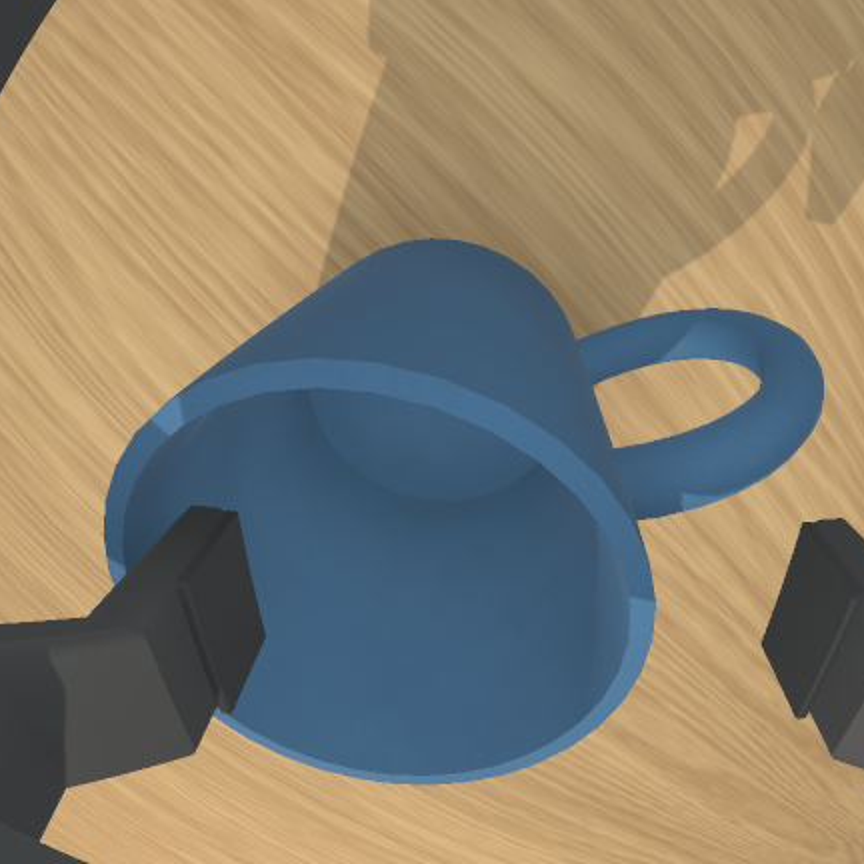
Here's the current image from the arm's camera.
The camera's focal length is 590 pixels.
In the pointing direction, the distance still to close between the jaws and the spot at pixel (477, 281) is 35mm.
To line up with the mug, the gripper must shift left.
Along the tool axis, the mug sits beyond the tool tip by 65mm.
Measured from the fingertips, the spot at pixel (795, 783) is 261mm away.
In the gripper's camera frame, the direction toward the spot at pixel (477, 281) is up.
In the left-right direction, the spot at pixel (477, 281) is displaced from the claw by 7mm left.
